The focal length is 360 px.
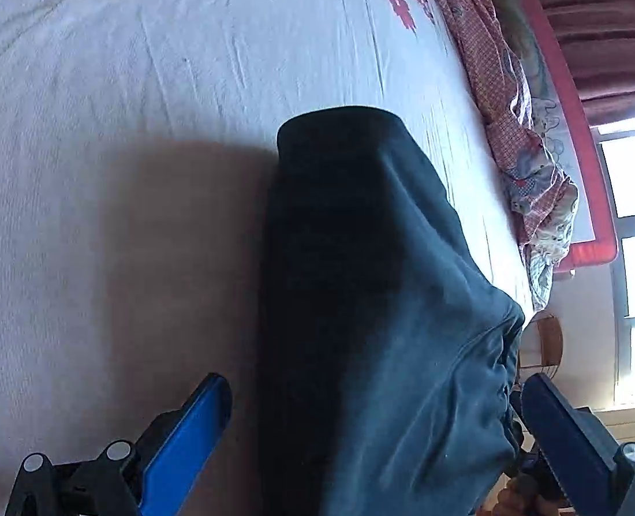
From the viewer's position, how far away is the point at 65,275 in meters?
0.095

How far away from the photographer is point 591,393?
1715 millimetres

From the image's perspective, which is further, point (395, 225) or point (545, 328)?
point (545, 328)

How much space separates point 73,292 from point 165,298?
0.036 metres

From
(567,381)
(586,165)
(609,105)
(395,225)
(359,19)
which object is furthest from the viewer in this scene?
(567,381)

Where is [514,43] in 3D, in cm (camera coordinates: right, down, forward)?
(90.2, -107.7, 131.2)

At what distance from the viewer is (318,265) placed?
129 millimetres

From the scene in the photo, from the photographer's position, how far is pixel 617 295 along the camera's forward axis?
1639 millimetres

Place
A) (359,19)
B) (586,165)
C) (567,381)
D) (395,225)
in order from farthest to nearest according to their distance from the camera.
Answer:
(567,381)
(586,165)
(359,19)
(395,225)

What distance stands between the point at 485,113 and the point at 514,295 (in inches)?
17.33

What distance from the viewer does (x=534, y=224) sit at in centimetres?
81.7

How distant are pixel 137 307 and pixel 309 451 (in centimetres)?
7.8

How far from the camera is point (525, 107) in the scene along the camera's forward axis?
0.780 metres

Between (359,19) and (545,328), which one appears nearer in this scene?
(359,19)

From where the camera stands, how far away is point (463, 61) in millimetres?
735

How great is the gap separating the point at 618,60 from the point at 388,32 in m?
2.248

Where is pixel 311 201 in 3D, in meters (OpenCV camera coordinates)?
(-0.003, -0.022, 0.137)

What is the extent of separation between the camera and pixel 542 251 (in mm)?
945

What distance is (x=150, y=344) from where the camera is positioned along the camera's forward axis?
114 mm

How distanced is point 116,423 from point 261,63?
182mm

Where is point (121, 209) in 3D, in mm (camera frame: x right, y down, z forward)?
(-70, -18, 113)

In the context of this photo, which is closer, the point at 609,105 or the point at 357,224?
the point at 357,224
